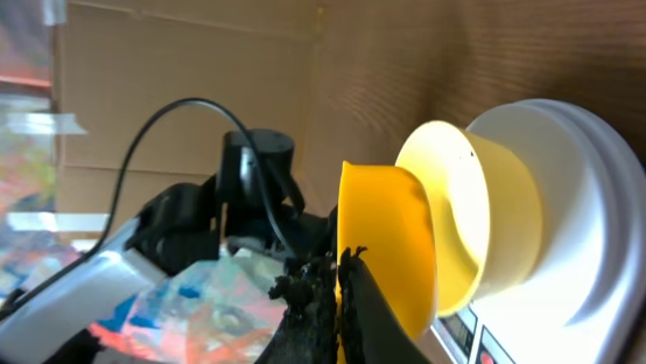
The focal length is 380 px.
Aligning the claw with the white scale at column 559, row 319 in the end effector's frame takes 4.9 in to the right and 3.6 in down.
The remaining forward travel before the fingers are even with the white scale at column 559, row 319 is 2.9 in.
